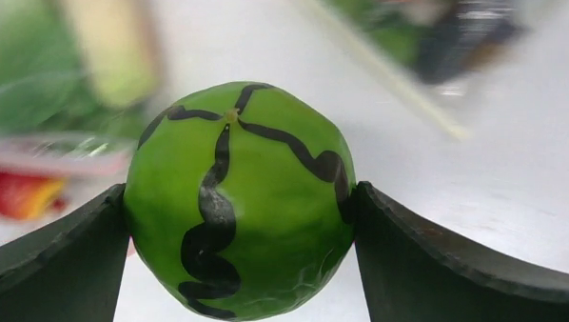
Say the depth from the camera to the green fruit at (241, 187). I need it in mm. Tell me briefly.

I'd say 109 millimeters.

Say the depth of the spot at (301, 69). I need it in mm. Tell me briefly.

I'd say 350 millimeters.

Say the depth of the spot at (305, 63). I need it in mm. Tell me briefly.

I'd say 350 millimeters.

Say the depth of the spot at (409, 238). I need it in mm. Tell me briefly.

I'd say 99 millimeters.

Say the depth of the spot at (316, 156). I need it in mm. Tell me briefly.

I'd say 120 millimeters.

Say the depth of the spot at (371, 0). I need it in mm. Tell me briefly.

I'd say 312 millimeters.

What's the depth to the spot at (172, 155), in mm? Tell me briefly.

It's roughly 113 millimeters from the lens.

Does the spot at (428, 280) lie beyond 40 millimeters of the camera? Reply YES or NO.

YES

